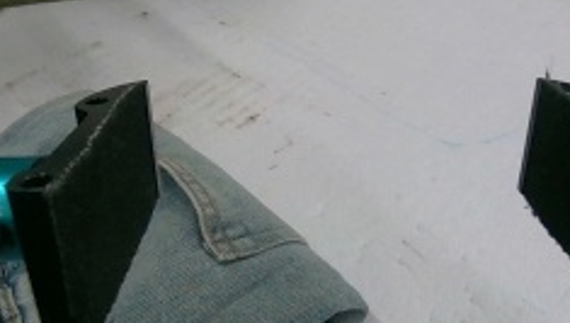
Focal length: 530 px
In this picture, how far from the camera is the surface at <6, 210>?
Answer:
0.08m
How far is the surface at <314, 253> located from the surface at <362, 287>?
Answer:
0.04m
distance from camera to the surface at <425, 229>?
Answer:
0.25m
Tell me how far it is between the surface at <425, 229> and the surface at <401, 122>.
Answer:
0.08m
Which one is deeper in the image, the surface at <236, 321> or the surface at <362, 287>?
Answer:
the surface at <362, 287>
